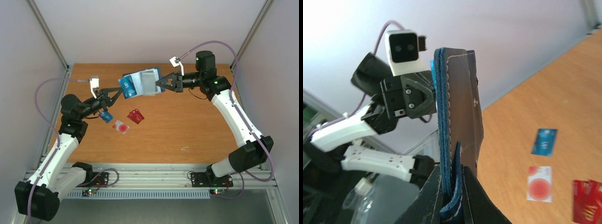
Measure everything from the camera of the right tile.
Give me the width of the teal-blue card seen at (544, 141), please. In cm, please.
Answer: 5
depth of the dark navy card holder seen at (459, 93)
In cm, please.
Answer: 10
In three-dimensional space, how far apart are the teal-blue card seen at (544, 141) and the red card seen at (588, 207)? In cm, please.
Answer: 18
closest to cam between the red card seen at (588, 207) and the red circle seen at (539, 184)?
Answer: red card
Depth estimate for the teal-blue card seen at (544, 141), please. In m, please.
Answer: 0.50
